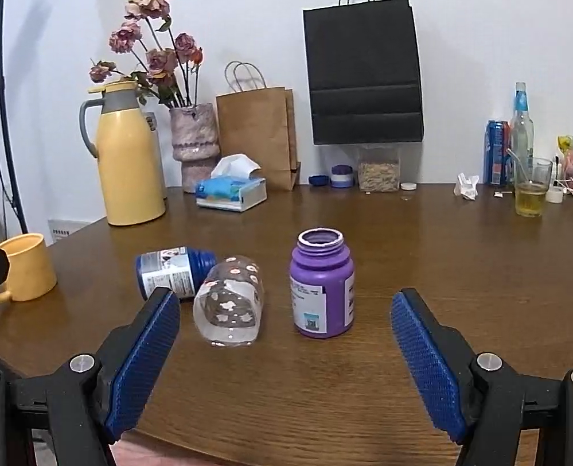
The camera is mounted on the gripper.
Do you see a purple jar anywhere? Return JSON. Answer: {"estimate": true}
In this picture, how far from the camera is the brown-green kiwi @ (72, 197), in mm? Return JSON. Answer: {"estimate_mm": null}
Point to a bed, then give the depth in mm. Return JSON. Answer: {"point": null, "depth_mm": null}
